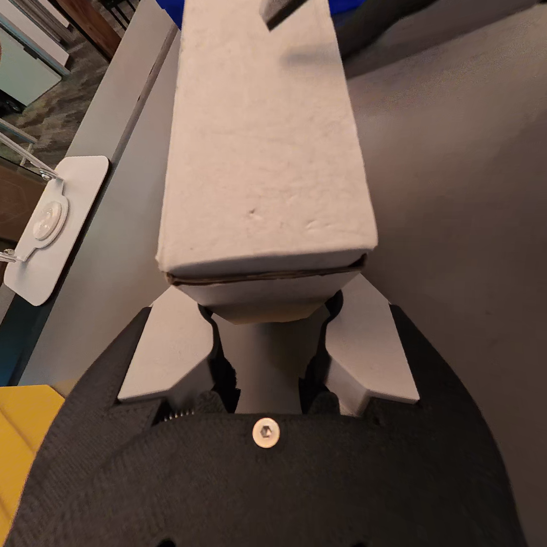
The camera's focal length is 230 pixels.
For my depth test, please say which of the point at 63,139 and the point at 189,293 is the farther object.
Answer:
the point at 63,139
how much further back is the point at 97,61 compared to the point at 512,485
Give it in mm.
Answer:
around 2430 mm
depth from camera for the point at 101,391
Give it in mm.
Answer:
around 62 mm
